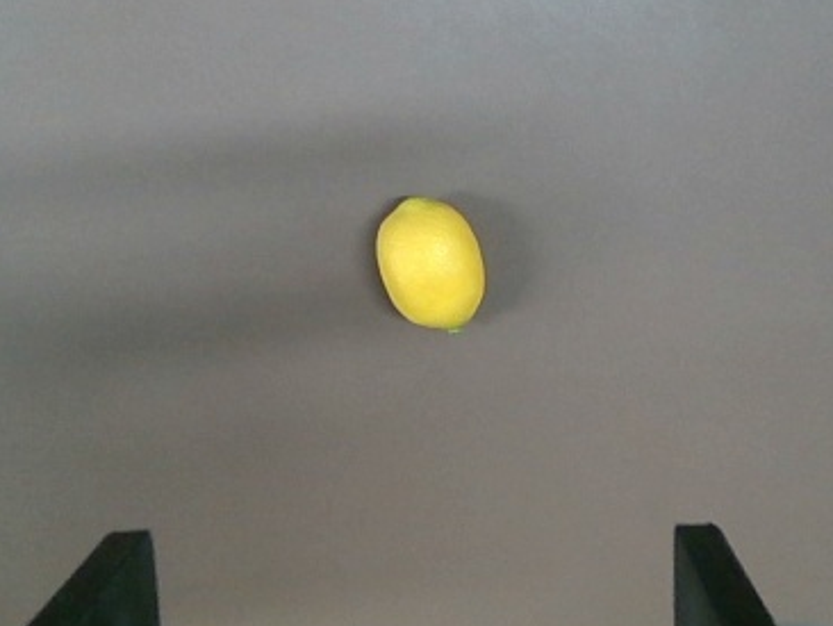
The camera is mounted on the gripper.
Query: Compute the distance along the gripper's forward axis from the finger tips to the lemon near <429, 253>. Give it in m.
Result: 0.360 metres.
